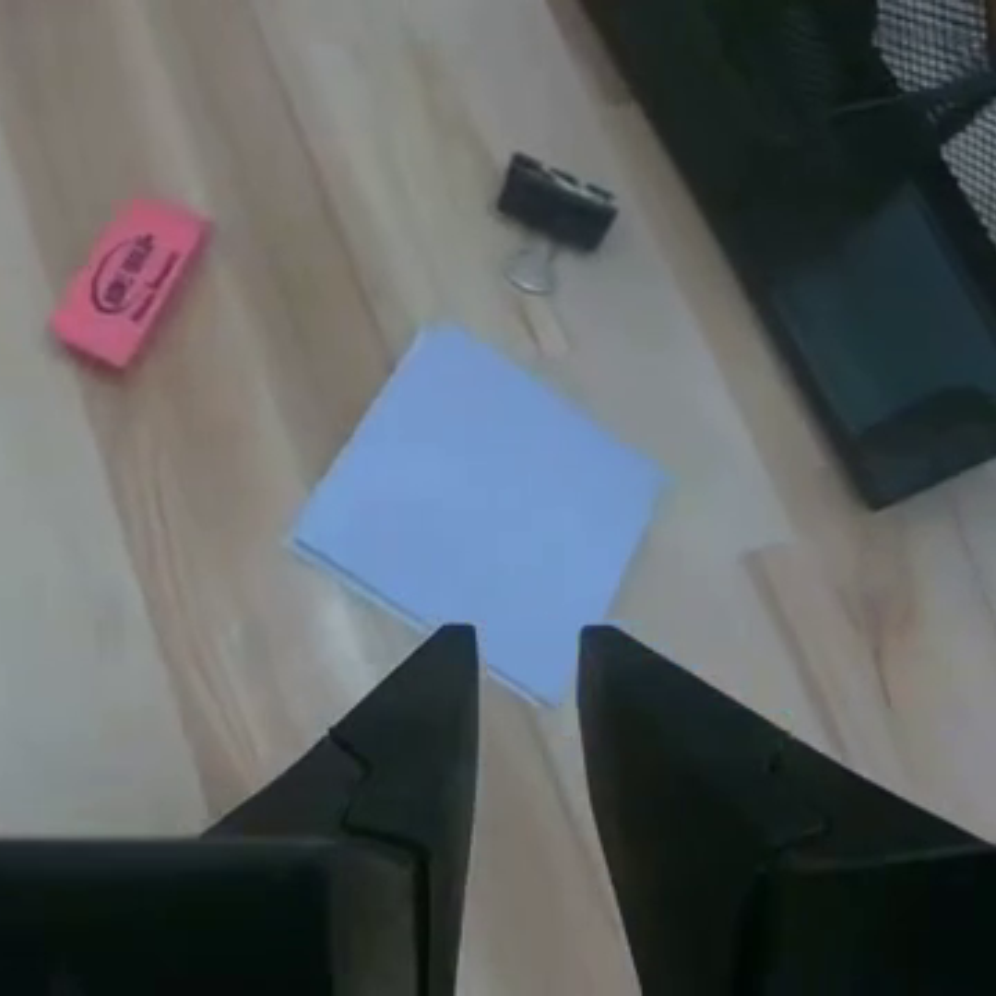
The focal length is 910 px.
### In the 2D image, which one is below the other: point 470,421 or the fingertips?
the fingertips

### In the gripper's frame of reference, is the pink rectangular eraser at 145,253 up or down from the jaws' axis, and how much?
35 millimetres up

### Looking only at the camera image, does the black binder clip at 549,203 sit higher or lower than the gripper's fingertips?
higher

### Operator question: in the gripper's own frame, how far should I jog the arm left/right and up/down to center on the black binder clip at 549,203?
19 millimetres to the right; 45 millimetres up

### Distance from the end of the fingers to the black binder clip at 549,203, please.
about 182 millimetres

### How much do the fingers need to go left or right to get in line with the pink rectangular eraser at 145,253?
85 millimetres to the left

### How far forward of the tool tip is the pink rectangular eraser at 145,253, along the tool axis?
about 134 millimetres

